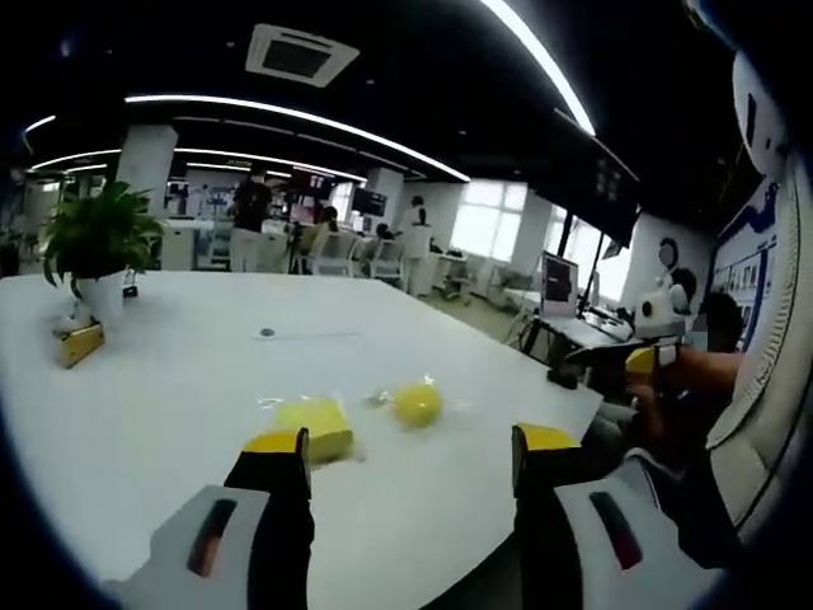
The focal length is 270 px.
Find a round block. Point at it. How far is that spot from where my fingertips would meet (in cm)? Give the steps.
Where the fingertips would meet: pixel (406, 409), depth: about 12.4 cm
Round block: pixel (417, 403), depth: about 40.4 cm
Forward = object depth - fingertip depth = 40.4 - 12.4 = 28.0 cm
Right of the fingertips: about 1.1 cm
Down from the fingertips: about 10.3 cm
Total distance = sqrt(forward^2 + right^2 + down^2) = sqrt(28.0^2 + 1.1^2 + 10.3^2) = 29.9 cm
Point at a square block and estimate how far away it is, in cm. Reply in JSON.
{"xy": [314, 427], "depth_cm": 29.0}
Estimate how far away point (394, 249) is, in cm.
343.4
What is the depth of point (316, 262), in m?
2.64
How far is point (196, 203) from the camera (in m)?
3.69
